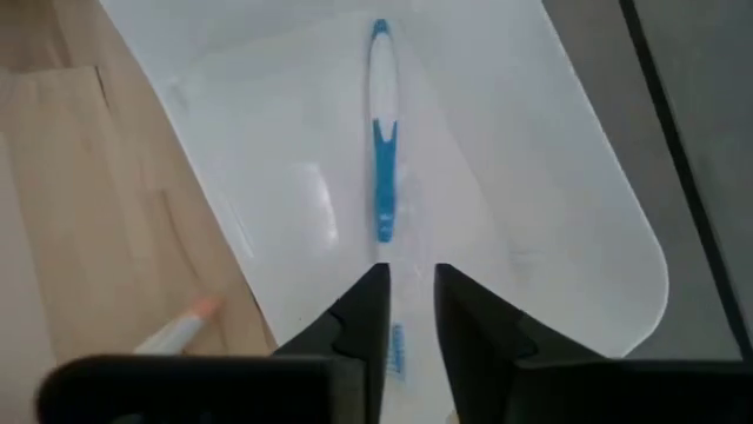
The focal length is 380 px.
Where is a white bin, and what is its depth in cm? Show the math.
Position in the image: (565, 177)
Opposite edges: (230, 242), (576, 74)
Apparent size = √((576 - 230)² + (242 - 74)²) = 385 px
True size ≈ 16.0 cm
Depth = focal length × true size / apparent size = 380 × 16.0 / 385 = 15.8 cm
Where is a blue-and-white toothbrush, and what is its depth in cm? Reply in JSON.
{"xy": [381, 130], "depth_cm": 19.5}
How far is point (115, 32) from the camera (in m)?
0.175
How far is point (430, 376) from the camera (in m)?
0.189
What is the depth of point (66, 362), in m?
0.153
